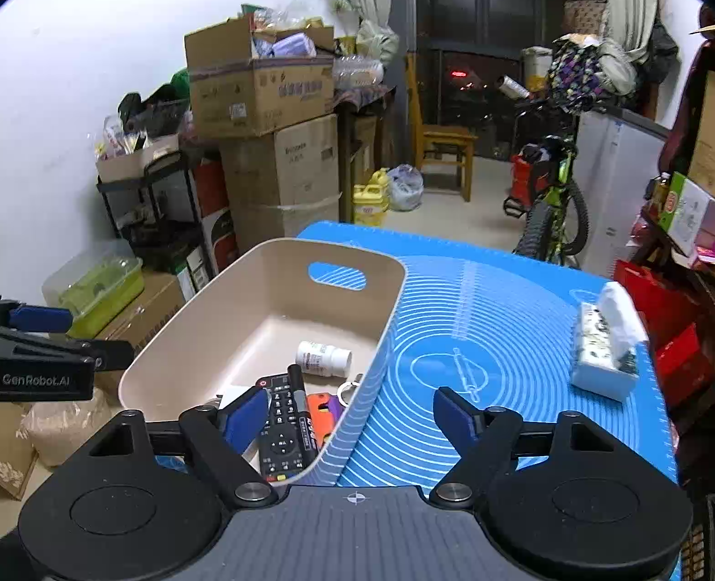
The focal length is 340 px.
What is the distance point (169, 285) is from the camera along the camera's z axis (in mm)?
989

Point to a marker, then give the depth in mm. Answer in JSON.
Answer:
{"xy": [303, 404], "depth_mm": 331}

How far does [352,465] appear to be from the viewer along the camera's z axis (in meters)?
0.313

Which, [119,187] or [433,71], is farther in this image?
[433,71]

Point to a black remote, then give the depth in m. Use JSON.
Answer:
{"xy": [282, 426], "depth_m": 0.318}

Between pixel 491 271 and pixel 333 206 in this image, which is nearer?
pixel 491 271

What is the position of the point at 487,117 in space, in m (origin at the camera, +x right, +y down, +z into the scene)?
(1.217, -1.650, 2.775)

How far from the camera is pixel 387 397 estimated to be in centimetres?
38.1

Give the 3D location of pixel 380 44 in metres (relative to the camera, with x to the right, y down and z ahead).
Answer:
(0.129, -1.353, 1.513)

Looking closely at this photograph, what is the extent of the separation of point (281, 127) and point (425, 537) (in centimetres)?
108.4

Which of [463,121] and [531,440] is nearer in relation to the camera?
[531,440]

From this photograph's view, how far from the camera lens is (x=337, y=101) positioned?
1.182m

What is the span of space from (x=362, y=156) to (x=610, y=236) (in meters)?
1.274

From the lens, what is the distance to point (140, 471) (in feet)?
0.173

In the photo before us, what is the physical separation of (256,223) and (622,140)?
1532 mm

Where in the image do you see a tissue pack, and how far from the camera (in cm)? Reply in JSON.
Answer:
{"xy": [606, 344], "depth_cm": 35.8}

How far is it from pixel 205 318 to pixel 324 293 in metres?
0.167

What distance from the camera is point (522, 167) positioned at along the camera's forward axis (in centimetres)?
194.4

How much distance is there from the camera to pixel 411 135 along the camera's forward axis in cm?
198.9

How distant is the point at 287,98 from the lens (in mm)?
921

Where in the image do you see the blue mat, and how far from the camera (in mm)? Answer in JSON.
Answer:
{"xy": [494, 322], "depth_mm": 484}
